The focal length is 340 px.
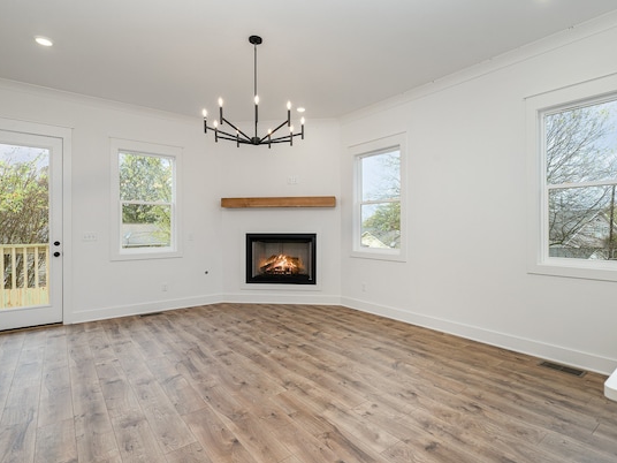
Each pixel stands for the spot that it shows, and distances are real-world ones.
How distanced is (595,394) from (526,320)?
84 cm

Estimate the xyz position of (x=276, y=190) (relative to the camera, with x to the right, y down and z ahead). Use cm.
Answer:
(-49, -64, 530)

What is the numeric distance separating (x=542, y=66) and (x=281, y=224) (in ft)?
12.1

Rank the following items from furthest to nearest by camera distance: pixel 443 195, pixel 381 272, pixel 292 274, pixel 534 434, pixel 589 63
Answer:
pixel 292 274
pixel 381 272
pixel 443 195
pixel 589 63
pixel 534 434

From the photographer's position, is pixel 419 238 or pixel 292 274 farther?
pixel 292 274

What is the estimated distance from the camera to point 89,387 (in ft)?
8.44

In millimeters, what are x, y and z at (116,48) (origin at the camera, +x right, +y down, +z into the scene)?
(-1751, -1673, 3193)

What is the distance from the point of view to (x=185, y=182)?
16.7ft

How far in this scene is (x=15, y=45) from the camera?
3.17m

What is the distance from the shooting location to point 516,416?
6.70 feet

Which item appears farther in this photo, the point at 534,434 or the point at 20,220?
the point at 20,220

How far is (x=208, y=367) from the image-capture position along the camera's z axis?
2875 millimetres

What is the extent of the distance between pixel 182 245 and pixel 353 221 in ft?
8.38

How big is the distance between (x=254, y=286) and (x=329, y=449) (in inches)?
144

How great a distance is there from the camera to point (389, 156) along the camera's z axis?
4.56 meters

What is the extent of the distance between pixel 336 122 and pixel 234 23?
2.57m

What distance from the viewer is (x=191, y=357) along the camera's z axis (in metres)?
3.11

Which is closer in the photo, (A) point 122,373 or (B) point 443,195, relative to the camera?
(A) point 122,373

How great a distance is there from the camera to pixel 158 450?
1817 millimetres

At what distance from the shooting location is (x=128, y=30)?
289cm

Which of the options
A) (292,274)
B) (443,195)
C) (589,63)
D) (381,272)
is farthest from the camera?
(292,274)

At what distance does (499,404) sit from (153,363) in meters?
2.72

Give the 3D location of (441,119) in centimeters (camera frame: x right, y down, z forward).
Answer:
(152, -128, 379)
